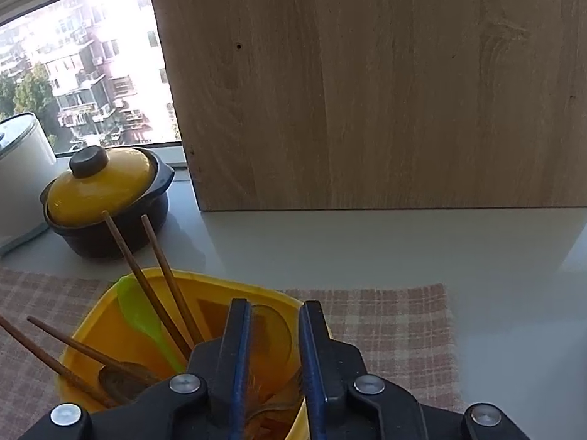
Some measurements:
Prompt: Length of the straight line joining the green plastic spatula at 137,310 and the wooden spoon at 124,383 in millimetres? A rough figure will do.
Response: about 50 mm

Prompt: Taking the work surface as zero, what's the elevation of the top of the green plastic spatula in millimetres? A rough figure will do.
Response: about 141 mm

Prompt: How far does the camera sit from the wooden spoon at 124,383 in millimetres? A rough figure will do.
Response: about 206 mm

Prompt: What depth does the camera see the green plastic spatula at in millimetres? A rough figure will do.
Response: about 237 mm

